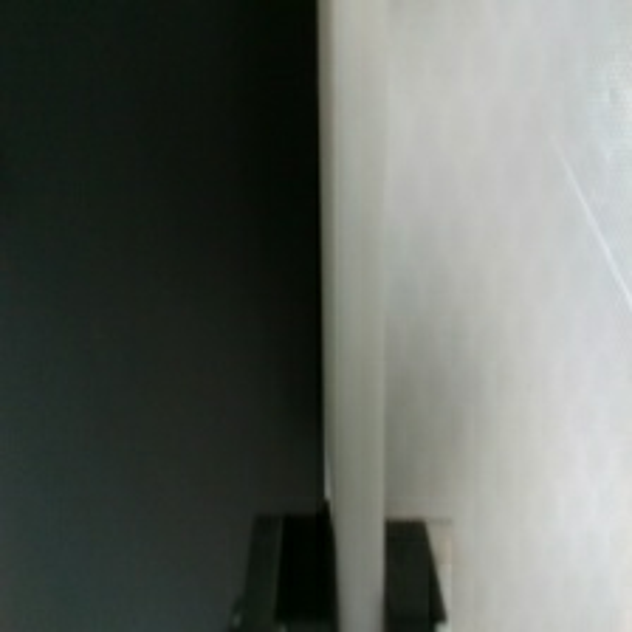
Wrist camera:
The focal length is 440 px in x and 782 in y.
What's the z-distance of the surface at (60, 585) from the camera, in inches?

Somewhere near 4.8 inches.

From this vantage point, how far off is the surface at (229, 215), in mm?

It's about 107 millimeters away.

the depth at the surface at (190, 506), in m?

0.119 meters from the camera.

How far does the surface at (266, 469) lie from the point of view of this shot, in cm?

It's 11.9 centimeters away.

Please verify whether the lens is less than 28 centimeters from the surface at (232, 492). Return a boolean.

True

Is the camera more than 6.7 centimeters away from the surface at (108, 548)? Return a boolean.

True

